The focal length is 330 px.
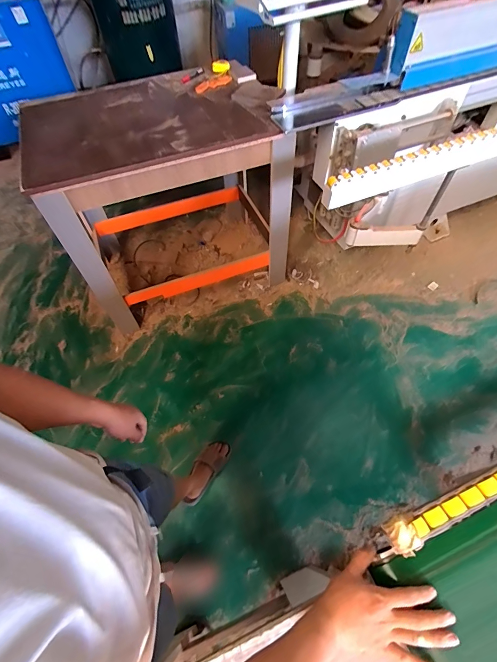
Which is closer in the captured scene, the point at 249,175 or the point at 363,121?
the point at 363,121

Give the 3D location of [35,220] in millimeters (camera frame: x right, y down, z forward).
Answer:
(-1469, -761, 2260)

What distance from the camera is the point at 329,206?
1069mm

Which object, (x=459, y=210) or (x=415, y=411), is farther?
(x=459, y=210)

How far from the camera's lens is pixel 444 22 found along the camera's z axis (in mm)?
1188

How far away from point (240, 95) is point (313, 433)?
1.453 meters

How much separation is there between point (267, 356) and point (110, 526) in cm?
128.7

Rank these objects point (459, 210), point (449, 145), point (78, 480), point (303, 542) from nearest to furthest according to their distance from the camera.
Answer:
point (78, 480) < point (449, 145) < point (303, 542) < point (459, 210)

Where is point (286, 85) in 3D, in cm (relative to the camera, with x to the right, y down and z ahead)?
(16.5, -106.0, 141.1)

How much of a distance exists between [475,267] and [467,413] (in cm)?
94.0

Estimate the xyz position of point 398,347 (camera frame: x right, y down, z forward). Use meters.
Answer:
(0.758, 0.082, 1.650)

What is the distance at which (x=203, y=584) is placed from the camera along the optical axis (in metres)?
1.181

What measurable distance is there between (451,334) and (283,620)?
5.155 feet

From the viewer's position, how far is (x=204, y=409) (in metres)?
1.528

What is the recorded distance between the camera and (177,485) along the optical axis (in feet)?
3.826

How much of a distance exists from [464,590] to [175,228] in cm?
211.0

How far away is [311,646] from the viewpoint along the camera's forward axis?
1.393ft

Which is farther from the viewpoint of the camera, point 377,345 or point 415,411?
point 377,345

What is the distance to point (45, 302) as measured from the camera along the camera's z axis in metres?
1.960

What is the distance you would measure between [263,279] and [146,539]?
152.0 cm

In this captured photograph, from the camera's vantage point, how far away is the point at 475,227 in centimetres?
210.8

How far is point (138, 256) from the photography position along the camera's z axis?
2112 millimetres

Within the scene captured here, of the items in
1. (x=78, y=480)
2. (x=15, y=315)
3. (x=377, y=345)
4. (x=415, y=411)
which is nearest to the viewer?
(x=78, y=480)
